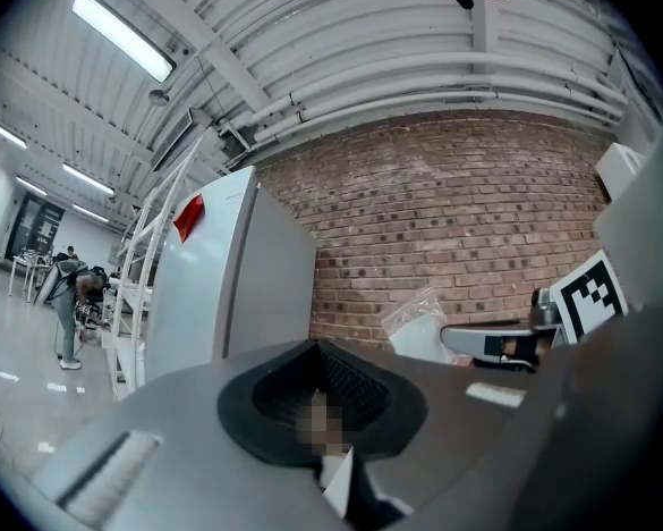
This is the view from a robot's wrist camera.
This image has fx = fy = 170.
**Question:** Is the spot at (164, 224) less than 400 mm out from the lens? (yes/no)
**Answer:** No.

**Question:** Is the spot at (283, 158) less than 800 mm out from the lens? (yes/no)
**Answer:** No.

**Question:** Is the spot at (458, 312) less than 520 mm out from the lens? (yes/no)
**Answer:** No.

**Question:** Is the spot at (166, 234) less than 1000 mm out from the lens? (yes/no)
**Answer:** Yes.

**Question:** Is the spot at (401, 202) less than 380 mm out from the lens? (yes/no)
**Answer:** No.

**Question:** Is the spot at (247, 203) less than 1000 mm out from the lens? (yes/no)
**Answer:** Yes.

